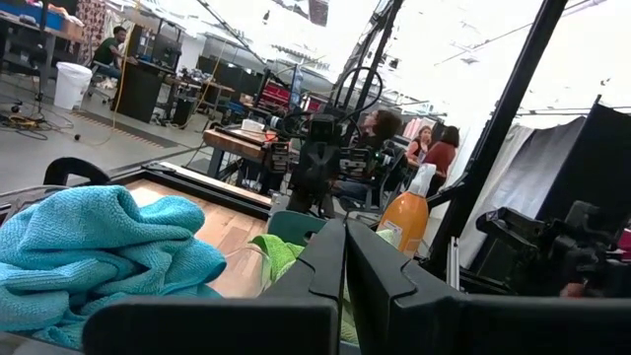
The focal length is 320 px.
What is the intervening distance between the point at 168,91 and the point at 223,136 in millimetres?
4372

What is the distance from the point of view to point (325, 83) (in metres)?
5.426

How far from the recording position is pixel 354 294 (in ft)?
0.291

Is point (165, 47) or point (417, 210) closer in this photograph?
point (417, 210)

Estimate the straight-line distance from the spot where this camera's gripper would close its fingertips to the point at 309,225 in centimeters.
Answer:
36.5

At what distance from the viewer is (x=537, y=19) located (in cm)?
68.4

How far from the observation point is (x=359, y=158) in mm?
607

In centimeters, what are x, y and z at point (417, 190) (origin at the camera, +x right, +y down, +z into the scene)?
(18.4, 2.0, 58.9)

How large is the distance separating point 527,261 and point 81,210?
2.917ft

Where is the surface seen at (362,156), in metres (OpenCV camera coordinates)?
(0.085, -0.045, 0.607)

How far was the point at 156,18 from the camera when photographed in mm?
5057

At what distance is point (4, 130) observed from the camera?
296.2cm

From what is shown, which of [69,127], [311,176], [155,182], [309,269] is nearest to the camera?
[309,269]

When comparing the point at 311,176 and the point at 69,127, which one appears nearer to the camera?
the point at 311,176

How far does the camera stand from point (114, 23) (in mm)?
4819

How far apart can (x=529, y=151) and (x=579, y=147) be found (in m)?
1.287

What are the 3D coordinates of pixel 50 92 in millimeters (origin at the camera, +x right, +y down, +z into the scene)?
(-3629, -1194, 4289)

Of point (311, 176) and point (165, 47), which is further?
point (165, 47)

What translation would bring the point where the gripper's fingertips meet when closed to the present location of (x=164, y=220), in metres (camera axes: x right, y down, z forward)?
(-0.139, 0.015, 0.157)

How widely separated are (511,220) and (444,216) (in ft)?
0.619

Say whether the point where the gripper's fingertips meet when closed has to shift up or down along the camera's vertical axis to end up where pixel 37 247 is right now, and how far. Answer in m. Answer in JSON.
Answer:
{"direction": "down", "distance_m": 0.029}

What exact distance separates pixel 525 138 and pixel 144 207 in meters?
3.949

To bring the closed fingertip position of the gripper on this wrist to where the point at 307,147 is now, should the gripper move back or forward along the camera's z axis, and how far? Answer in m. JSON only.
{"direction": "forward", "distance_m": 0.471}

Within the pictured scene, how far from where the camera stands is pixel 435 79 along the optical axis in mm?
5166

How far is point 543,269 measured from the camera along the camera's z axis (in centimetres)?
76.1

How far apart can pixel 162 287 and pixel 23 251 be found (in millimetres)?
97

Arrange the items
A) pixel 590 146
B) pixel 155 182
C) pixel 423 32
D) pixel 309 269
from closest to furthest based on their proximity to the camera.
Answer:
pixel 309 269, pixel 155 182, pixel 590 146, pixel 423 32
